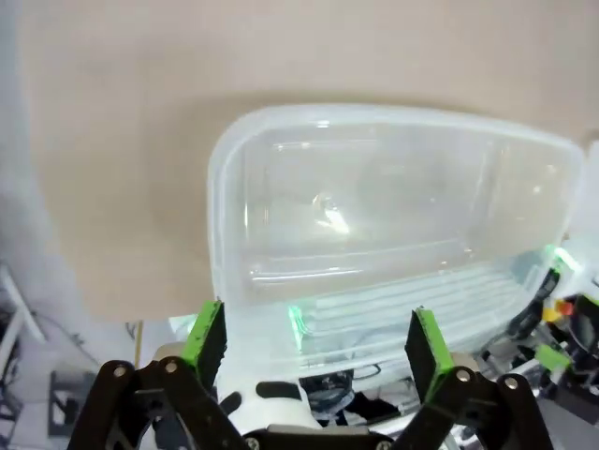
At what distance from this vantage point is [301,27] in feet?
0.752

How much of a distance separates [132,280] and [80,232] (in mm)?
70

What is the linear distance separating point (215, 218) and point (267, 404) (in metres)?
0.220

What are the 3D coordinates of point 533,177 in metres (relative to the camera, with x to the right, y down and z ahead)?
(0.307, -0.068, 0.366)

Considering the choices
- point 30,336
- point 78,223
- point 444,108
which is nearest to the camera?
point 78,223

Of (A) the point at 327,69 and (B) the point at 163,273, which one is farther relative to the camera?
(B) the point at 163,273

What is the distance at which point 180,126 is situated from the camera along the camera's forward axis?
245 mm

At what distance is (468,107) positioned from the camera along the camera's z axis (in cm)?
29.5

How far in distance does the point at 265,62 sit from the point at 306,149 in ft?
0.266

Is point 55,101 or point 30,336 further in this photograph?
point 30,336

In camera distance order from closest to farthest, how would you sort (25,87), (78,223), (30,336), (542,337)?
1. (25,87)
2. (78,223)
3. (542,337)
4. (30,336)

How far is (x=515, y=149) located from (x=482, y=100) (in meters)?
0.087

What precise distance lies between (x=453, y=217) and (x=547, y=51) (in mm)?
242

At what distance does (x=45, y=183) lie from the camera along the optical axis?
232 millimetres

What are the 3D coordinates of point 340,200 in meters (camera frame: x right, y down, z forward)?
(0.038, -0.028, 0.313)

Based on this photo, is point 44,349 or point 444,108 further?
point 44,349

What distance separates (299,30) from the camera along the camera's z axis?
23.0 centimetres

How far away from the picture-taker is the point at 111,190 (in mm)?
254

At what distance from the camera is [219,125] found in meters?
0.252

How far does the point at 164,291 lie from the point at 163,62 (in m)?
0.213

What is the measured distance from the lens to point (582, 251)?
2.010 feet

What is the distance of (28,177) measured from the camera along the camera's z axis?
97.5cm

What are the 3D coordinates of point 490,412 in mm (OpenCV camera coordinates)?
(60, 57, 83)
